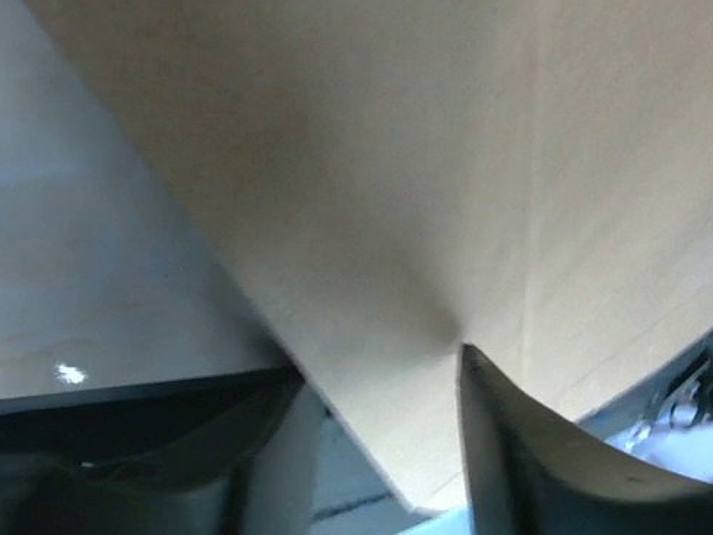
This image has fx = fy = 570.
nearer to lens (the surface at x=211, y=442 / the surface at x=529, y=361): the surface at x=211, y=442
the surface at x=434, y=393 z distance from camera: 17.3 centimetres
lens-to-surface at x=60, y=105 distance: 6.3 centimetres
camera-to-surface at x=558, y=217 distance: 13.7 centimetres
nearer item, the surface at x=272, y=65 vs the surface at x=631, y=3: the surface at x=272, y=65
